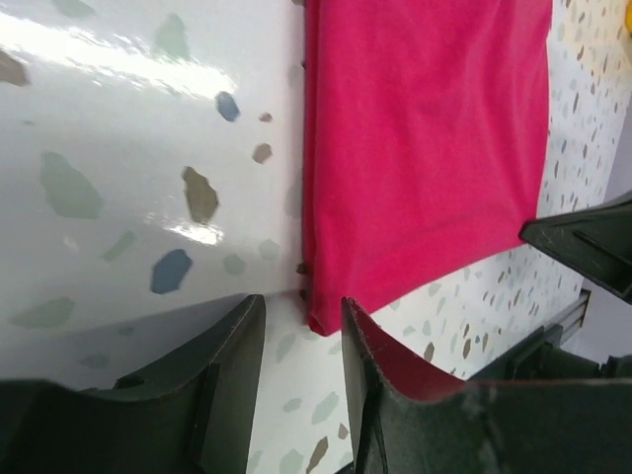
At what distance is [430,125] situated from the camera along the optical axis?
0.609ft

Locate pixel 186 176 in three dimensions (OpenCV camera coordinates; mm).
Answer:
(-43, -20, 120)

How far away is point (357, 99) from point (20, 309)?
0.13 meters

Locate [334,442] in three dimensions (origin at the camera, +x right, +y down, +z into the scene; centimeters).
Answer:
(0.7, 11.4, 21.5)

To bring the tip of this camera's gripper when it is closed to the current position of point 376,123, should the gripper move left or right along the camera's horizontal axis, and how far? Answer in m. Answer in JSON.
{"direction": "right", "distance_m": 0.031}

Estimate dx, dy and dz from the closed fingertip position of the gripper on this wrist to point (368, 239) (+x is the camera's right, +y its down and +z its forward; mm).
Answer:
(29, -25, 22)

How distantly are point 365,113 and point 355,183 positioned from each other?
0.03 metres

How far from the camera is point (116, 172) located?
10.6 centimetres

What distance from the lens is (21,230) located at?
0.09 m

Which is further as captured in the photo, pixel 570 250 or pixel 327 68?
pixel 570 250

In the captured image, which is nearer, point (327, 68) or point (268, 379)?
point (327, 68)

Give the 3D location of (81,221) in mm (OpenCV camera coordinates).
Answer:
(-65, -5, 103)

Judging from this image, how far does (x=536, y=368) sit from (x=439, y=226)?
356mm

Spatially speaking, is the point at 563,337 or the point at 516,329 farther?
the point at 563,337

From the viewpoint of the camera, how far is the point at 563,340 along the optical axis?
611 mm

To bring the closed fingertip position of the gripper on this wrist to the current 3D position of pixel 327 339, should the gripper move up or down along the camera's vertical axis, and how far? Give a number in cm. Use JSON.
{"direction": "down", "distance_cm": 2.4}

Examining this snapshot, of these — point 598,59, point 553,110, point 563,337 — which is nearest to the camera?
point 553,110

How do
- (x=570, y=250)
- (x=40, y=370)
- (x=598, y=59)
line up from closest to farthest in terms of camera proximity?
1. (x=40, y=370)
2. (x=570, y=250)
3. (x=598, y=59)

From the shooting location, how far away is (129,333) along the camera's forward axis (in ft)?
0.39

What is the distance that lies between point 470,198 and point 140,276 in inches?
7.39

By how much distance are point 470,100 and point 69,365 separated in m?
0.21

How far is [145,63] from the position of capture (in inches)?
4.13

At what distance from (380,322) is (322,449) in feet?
0.25

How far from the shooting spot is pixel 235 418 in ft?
0.31

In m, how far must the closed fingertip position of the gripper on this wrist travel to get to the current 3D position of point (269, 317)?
0.02

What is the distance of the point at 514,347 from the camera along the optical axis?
0.43 meters

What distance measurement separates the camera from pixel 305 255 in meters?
0.17
